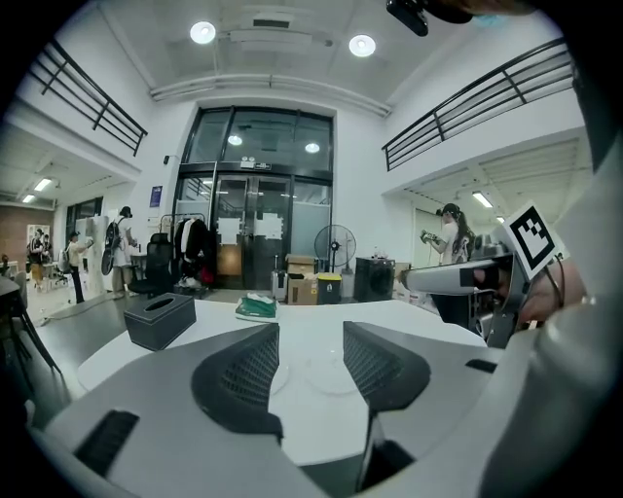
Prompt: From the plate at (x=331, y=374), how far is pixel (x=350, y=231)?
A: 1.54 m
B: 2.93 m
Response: B: 2.93 m

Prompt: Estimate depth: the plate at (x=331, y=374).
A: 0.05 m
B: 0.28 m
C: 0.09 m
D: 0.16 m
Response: B: 0.28 m

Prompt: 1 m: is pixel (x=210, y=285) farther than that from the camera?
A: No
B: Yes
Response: B: Yes

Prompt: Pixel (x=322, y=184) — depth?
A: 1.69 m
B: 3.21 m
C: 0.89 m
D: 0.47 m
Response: B: 3.21 m

